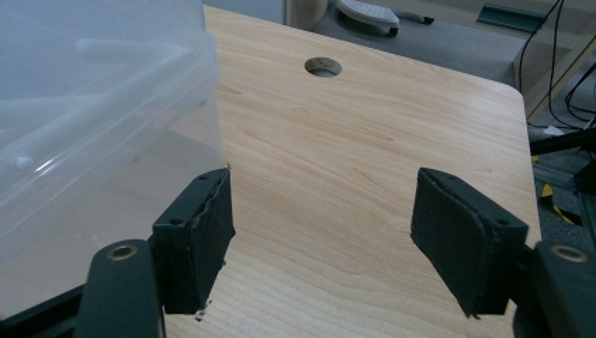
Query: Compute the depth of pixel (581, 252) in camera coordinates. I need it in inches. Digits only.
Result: 2.5
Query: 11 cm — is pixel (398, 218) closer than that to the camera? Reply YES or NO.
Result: NO.
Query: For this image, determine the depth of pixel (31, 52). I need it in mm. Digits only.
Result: 115
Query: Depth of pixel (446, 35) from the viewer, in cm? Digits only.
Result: 181.4
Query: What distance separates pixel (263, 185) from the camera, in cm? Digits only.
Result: 26.8
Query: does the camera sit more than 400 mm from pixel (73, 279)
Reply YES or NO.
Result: NO.
